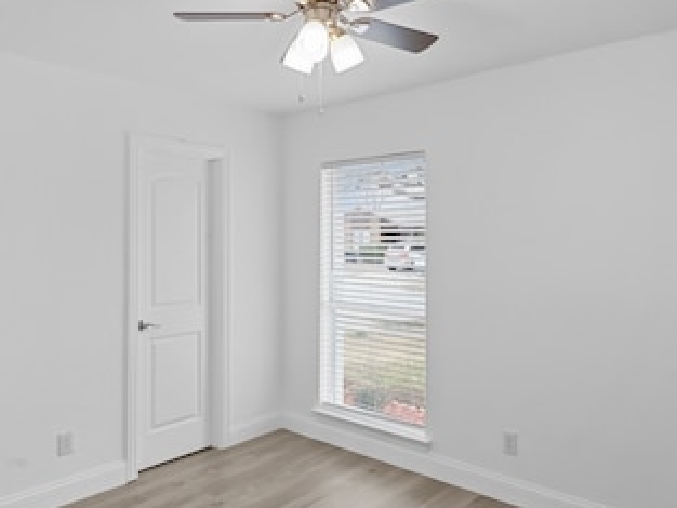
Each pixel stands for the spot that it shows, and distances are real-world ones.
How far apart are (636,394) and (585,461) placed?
473 millimetres

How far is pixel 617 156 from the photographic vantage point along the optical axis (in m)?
2.91

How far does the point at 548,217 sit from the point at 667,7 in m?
1.16

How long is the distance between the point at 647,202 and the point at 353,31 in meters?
1.74

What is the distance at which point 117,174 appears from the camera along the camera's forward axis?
3.59 meters

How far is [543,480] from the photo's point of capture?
3186mm

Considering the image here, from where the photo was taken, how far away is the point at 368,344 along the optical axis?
4.16 meters

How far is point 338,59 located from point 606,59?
1.60m

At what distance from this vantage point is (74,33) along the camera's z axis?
2.80 metres

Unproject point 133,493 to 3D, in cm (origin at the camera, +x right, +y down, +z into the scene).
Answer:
(-123, 144, 347)

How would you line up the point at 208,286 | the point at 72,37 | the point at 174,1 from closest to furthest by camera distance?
1. the point at 174,1
2. the point at 72,37
3. the point at 208,286

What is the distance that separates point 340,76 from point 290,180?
120 centimetres

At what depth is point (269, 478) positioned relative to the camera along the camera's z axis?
144 inches

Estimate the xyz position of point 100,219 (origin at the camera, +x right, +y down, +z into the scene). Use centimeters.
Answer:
(-145, -21, 352)

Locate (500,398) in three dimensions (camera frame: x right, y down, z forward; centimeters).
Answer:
(96, 85, 337)

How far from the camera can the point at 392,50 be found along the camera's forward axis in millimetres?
3005

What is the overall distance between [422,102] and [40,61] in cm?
227

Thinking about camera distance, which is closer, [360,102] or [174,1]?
[174,1]

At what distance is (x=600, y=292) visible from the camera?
298 cm

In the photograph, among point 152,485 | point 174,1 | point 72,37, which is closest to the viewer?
point 174,1

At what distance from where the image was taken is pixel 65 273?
11.0 feet

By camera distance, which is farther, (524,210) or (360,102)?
(360,102)

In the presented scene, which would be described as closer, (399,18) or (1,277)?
(399,18)
